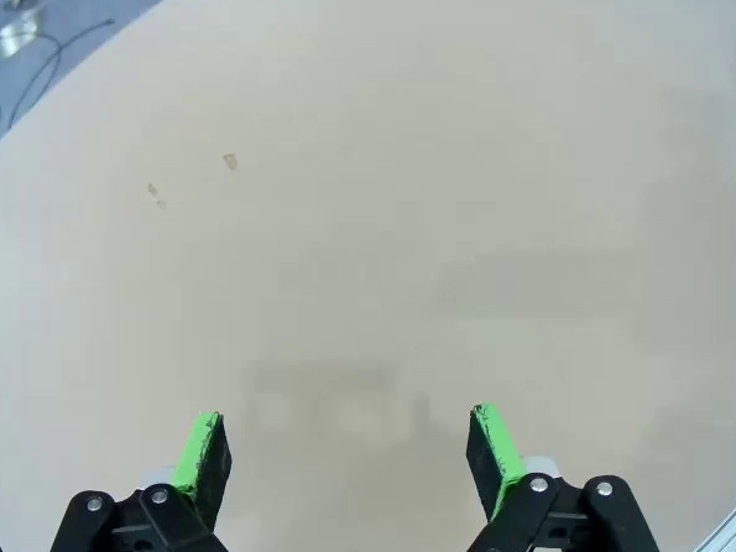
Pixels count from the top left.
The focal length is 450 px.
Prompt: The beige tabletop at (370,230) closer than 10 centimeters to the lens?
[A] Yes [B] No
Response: [B] No

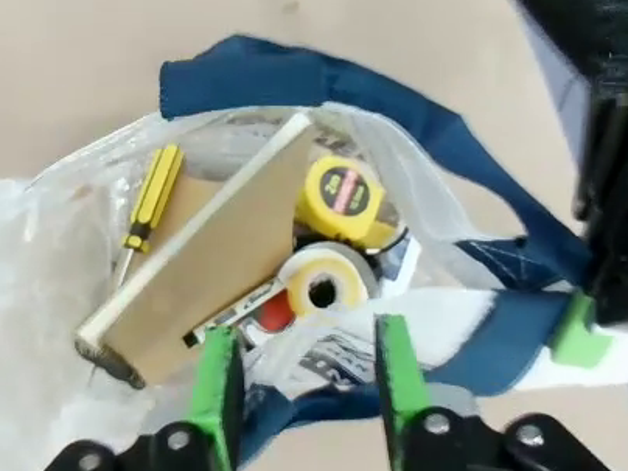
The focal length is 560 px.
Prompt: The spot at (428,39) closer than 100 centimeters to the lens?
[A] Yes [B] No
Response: [A] Yes

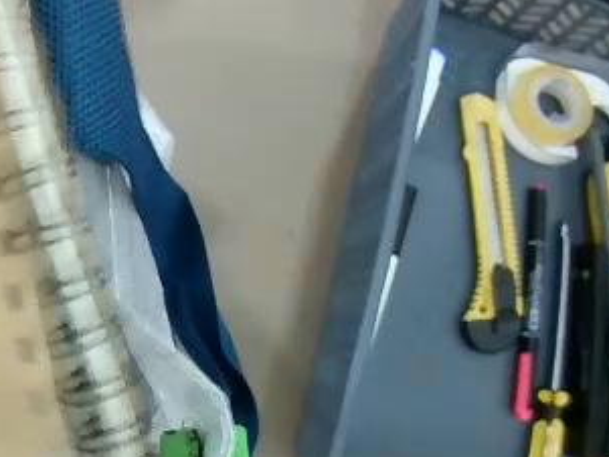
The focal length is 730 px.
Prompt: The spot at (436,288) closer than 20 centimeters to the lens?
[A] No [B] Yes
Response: [A] No

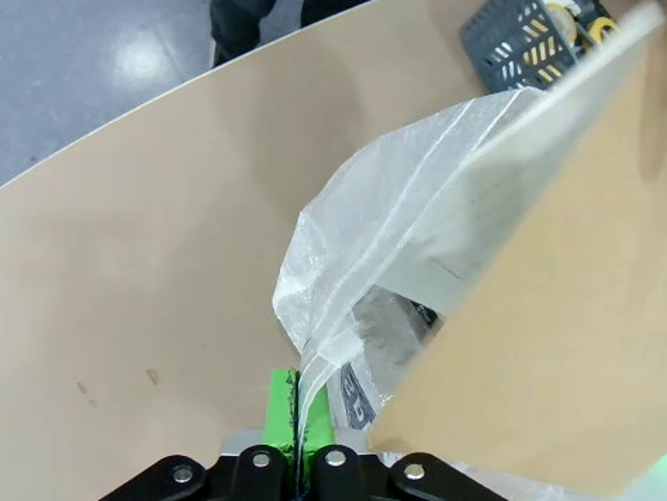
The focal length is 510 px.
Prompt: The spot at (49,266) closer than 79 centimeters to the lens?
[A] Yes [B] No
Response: [A] Yes

